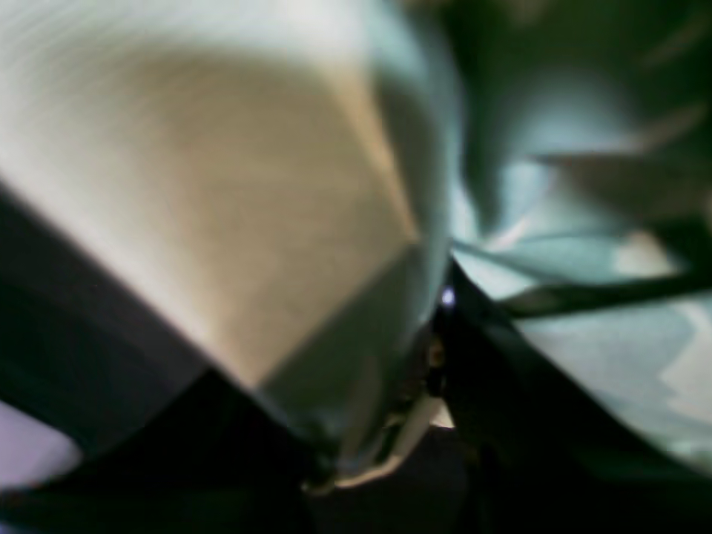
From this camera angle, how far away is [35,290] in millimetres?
233

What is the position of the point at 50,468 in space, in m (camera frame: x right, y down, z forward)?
(-0.240, 0.160, 0.334)

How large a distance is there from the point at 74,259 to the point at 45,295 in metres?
0.05

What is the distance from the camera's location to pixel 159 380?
0.24m

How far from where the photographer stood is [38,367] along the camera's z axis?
291mm

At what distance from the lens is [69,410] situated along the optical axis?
1.042 feet

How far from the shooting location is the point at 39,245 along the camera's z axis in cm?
20.4

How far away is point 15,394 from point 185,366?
22.3 cm

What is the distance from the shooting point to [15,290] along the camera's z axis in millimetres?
242

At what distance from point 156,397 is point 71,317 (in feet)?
0.21

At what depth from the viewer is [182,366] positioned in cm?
21.7

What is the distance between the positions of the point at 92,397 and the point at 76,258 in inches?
5.44

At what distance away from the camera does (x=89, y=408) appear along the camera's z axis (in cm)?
30.1

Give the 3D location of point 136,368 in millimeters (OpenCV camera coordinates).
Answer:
(-125, 58, 240)

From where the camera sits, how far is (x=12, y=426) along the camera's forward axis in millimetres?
342

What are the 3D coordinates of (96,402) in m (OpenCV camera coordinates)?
(-0.178, 0.094, 0.291)
